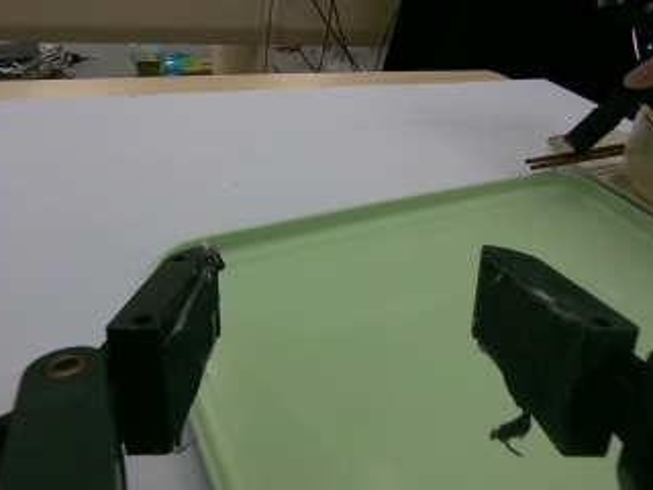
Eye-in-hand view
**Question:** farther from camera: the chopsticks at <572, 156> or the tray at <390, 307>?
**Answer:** The chopsticks

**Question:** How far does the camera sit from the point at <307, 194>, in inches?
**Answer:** 12.7 in

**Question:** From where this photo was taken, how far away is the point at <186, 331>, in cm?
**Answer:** 7.8 cm

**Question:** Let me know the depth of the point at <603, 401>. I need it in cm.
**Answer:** 7.1 cm

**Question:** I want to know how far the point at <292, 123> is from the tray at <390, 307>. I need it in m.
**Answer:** 0.230 m

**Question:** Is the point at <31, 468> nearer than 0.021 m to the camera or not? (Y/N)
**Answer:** N

